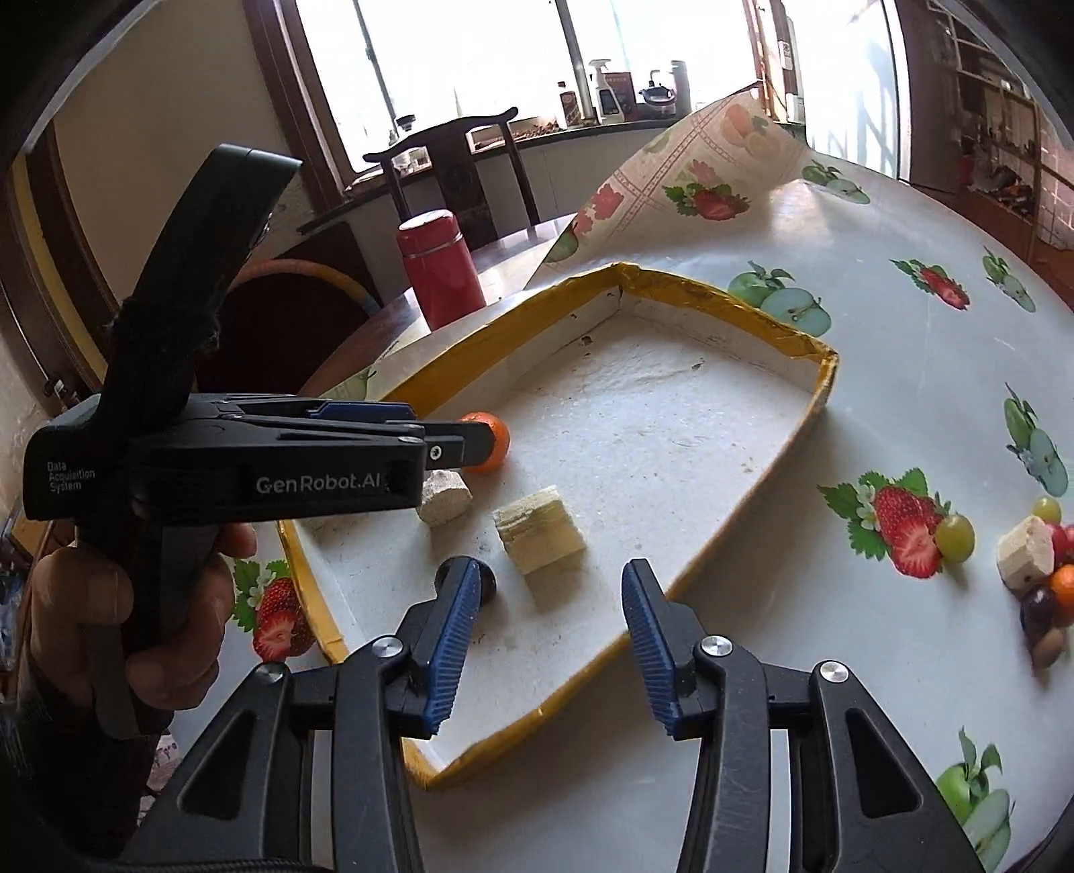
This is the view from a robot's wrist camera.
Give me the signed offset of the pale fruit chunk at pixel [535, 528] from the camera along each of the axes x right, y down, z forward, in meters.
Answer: (-0.005, 0.027, 0.171)
